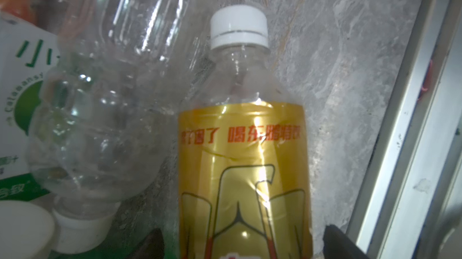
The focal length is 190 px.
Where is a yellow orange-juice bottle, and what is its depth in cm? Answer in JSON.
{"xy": [246, 224], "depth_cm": 7.0}
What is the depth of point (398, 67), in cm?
12.8
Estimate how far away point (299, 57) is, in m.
0.13
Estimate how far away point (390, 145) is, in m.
0.13
